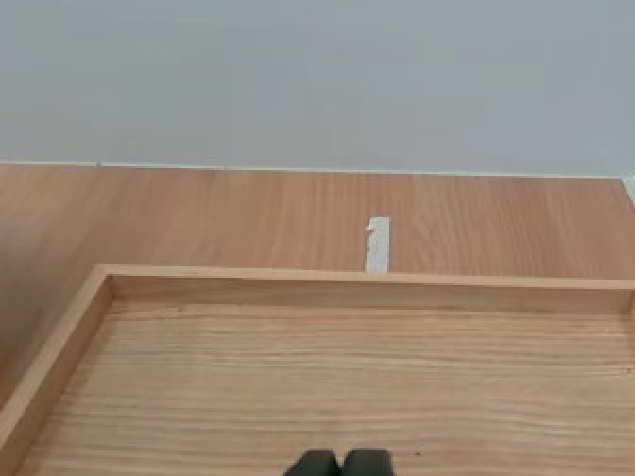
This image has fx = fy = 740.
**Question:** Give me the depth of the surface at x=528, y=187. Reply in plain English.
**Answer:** 18.1 inches or so.

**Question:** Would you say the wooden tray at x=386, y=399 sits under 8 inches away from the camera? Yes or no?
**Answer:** No.

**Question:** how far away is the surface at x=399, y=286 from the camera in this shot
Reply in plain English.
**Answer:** Approximately 13.3 inches.

